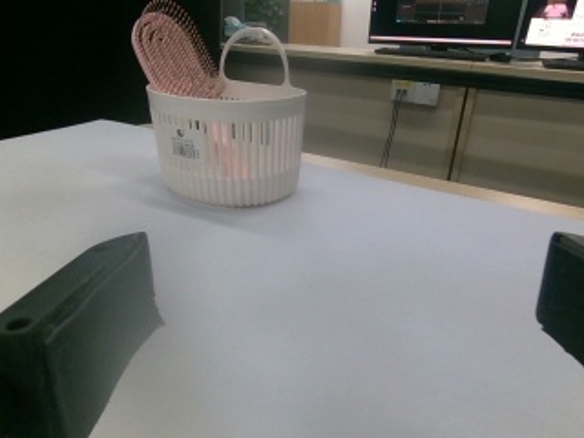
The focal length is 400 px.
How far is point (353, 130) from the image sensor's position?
63.32 inches

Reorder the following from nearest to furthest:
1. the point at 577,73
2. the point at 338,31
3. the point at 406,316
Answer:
the point at 406,316 < the point at 577,73 < the point at 338,31

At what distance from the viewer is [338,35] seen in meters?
4.231

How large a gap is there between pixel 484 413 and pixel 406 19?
72.52 inches

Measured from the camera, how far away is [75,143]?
0.563 metres

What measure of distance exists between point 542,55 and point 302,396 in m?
1.791

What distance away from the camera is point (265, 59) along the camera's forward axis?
1.674m

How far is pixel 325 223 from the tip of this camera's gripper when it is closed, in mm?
245

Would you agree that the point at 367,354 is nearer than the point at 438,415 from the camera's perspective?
No

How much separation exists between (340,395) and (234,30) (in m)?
1.968

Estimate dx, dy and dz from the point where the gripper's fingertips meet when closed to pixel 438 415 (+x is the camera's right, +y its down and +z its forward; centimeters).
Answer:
(5.5, 8.5, 7.0)

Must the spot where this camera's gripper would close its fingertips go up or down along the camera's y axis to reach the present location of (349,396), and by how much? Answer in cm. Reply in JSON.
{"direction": "down", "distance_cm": 8.0}

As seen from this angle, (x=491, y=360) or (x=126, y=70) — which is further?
(x=126, y=70)

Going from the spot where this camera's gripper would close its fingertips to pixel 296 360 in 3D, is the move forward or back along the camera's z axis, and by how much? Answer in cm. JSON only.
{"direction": "forward", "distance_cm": 10.0}

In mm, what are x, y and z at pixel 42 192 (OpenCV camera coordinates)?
(-249, -27, 406)

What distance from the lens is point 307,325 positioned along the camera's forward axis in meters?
0.236

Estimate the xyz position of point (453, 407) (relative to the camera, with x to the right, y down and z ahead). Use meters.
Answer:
(0.077, 0.090, 0.185)

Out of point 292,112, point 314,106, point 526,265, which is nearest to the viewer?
point 526,265

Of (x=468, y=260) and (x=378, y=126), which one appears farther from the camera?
(x=378, y=126)

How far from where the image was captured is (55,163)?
485mm

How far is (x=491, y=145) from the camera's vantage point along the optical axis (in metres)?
1.405

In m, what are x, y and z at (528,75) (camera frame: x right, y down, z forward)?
(0.746, -0.453, 1.212)

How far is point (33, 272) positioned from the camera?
281 mm

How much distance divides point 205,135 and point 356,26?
4.311 metres

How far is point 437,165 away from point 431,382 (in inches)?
56.27

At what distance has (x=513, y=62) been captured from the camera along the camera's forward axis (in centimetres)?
139.1

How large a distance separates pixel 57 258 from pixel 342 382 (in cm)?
22.7
